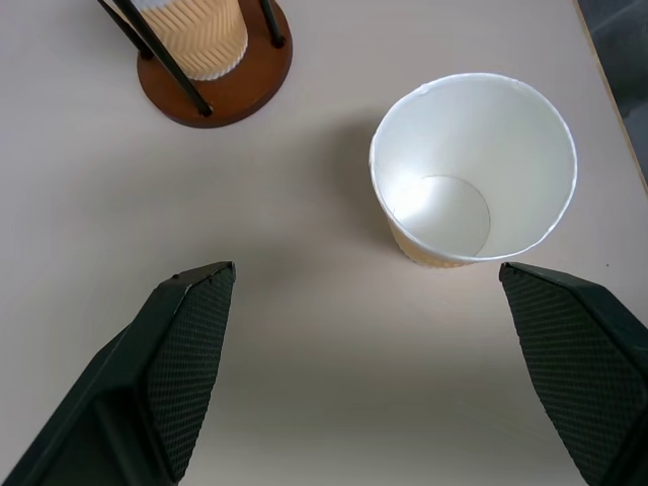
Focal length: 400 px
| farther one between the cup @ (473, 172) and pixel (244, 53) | pixel (244, 53) |
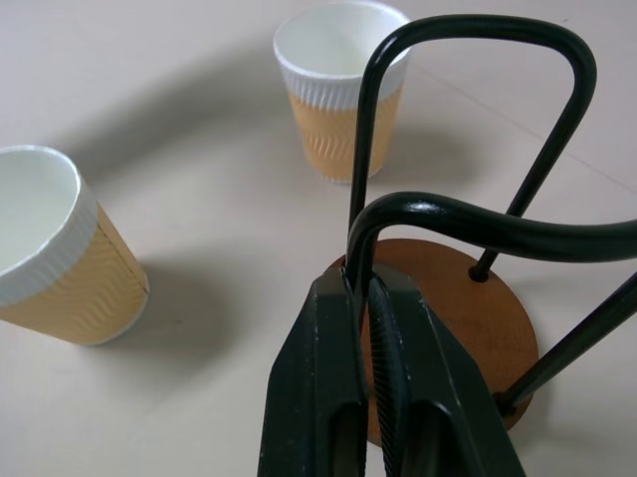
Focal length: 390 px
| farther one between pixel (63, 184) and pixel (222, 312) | pixel (222, 312) |
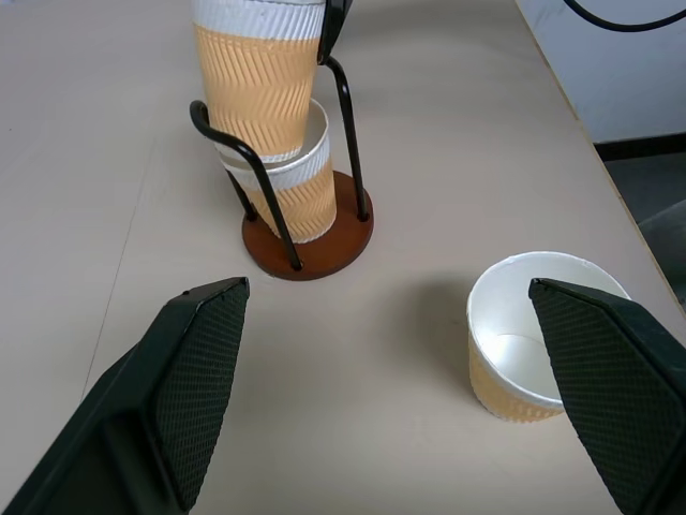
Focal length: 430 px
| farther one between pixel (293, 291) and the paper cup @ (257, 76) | pixel (293, 291) |
